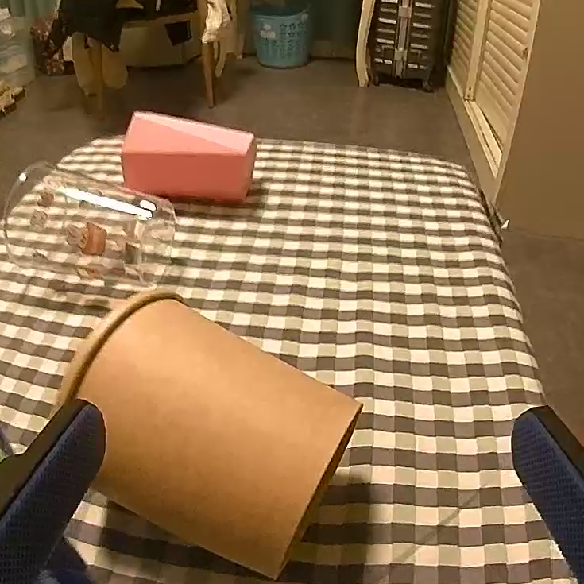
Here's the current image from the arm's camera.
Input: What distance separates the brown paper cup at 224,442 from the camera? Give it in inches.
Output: Somewhere near 5.4 inches.
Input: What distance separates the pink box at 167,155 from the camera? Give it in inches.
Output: Somewhere near 13.4 inches.
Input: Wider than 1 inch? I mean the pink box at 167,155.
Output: Yes
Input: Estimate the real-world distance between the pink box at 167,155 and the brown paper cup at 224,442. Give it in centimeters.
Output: Roughly 25.6 centimeters in a straight line.
